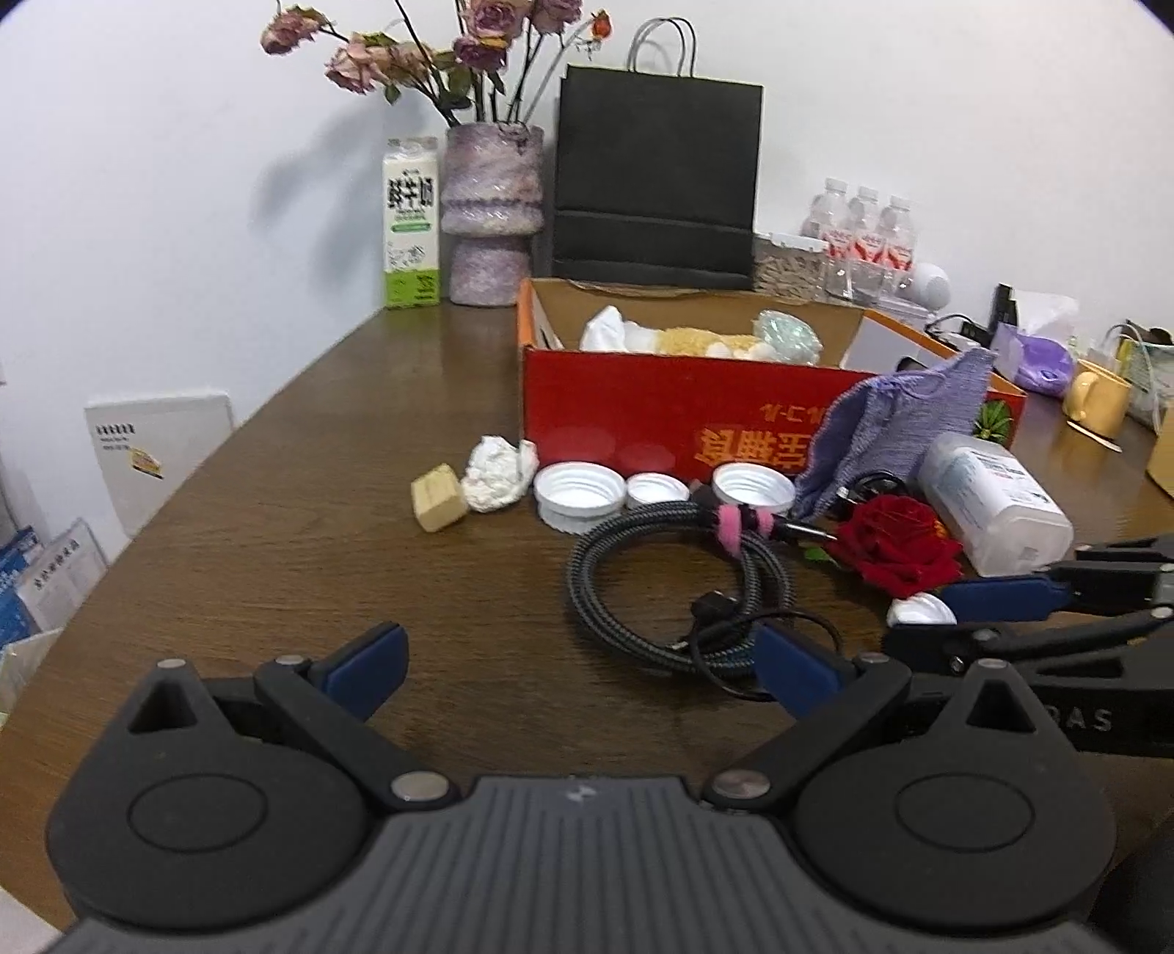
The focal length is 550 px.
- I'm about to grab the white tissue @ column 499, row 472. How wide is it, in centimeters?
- 3.1 centimeters.
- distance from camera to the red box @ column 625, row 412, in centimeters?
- 25.7 centimeters.
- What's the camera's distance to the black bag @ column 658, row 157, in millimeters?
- 582 millimeters.
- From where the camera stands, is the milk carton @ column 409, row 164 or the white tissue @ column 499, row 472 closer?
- The white tissue.
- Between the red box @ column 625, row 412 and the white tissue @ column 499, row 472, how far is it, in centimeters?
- 6.6 centimeters.
